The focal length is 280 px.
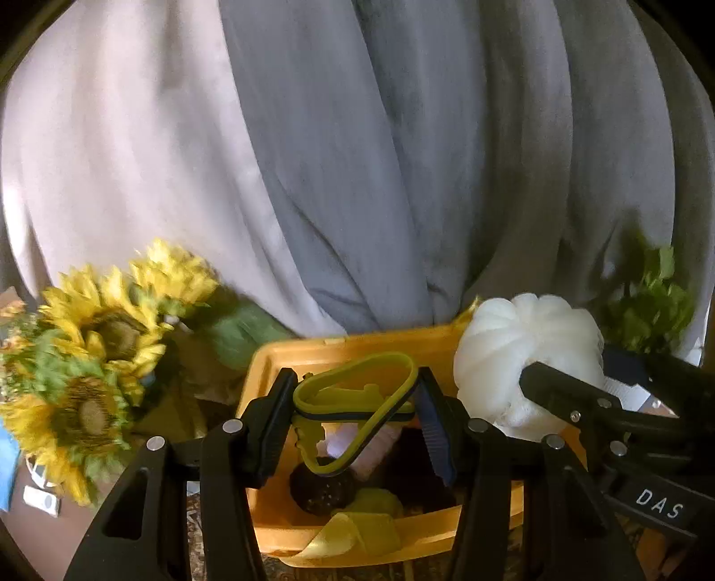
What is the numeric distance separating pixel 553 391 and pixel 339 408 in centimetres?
9.0

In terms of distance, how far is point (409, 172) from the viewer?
224 mm

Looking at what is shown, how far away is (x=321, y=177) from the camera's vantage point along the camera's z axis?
0.715ft

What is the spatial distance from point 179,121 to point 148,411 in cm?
25.7

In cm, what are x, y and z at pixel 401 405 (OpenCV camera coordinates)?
(1.9, 4.0, 10.1)

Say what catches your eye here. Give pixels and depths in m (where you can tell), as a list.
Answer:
- patterned rug (192,528)
- pouf (523,353): 0.114 m
- orange bin (286,358): 0.261 m

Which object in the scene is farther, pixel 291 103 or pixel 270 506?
pixel 291 103

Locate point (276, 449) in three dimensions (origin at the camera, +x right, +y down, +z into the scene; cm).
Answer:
(-2.6, 4.8, 8.0)

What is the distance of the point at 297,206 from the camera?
0.270 m

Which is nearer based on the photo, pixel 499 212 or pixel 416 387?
pixel 416 387

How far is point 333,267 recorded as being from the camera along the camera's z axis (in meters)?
0.345

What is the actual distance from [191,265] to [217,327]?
0.213 ft

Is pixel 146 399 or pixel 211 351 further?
pixel 211 351

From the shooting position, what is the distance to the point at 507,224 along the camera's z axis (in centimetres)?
22.7

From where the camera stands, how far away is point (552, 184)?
0.185 m

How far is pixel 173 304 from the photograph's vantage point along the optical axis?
177mm

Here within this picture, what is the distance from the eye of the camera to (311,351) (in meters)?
0.262

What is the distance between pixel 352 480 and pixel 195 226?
0.934 feet
